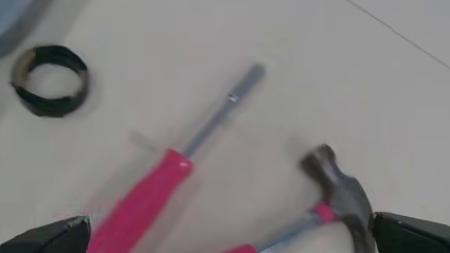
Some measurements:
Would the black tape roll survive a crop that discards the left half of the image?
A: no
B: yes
A
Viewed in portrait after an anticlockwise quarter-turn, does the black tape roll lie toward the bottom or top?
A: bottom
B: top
A
